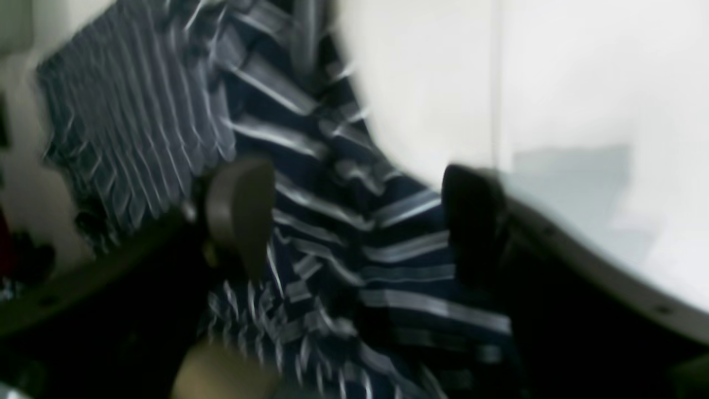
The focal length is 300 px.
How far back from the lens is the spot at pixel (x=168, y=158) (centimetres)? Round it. Roughly 30cm.
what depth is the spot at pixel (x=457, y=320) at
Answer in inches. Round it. 7in, roughly.
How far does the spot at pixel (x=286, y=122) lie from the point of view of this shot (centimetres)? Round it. Maybe 21cm.
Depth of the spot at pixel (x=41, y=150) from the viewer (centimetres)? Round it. Approximately 48cm.
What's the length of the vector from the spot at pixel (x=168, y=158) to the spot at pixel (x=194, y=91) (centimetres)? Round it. Around 9cm, point to point.
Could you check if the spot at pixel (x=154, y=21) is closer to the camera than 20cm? no
